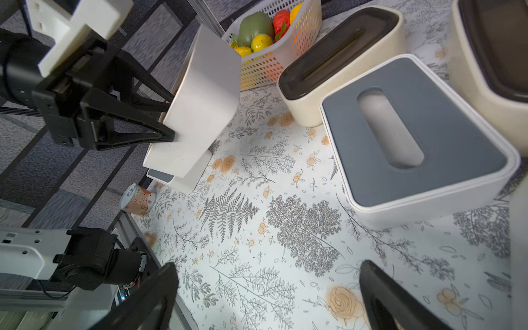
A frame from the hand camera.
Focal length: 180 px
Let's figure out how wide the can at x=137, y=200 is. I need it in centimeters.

It's about 9.2 cm across.

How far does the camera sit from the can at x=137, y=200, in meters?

The can at x=137, y=200 sits about 0.523 m away.

